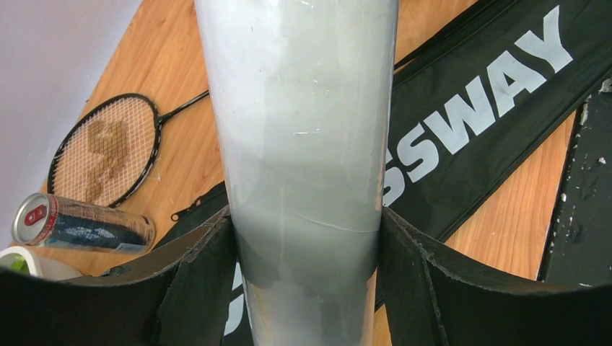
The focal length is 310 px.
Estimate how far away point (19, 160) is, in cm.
51.9
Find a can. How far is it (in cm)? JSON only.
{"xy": [62, 223], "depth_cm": 30.7}
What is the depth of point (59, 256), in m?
0.464
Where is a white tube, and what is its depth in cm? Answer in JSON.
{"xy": [298, 53], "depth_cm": 7.7}
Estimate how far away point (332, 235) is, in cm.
10.1
